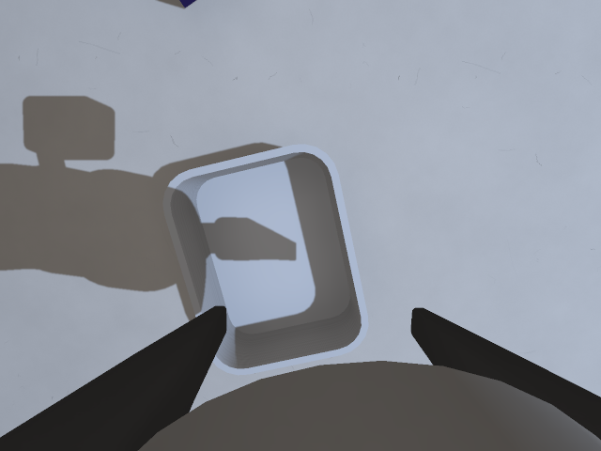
- Estimate the distance between the camera and point x=251, y=201. A rough figure will do. Use a full sentence.
- From the look of it, point x=251, y=201 is 22 centimeters from the camera.
- Looking at this photo, what's the depth of point x=40, y=145? A rough figure will do. Tell me briefly.
- The depth of point x=40, y=145 is 21 centimeters.
- Range to the tray near x=269, y=256? A rough figure will do. Tell me briefly.
- The camera depth at the tray near x=269, y=256 is 22 centimeters.
- Find the distance between point x=377, y=105 and the camera. A rough figure will do. Tell me briefly.
- Looking through the camera, point x=377, y=105 is about 21 centimeters away.
- What's the range from the camera to point x=351, y=49? A rough figure will do. Tell me briefly.
- The range from the camera to point x=351, y=49 is 20 centimeters.
- Give the depth of point x=180, y=126 relative to the camera. A rough figure will do. Tell me briefly.
- Along the camera's viewing axis, point x=180, y=126 is 21 centimeters out.
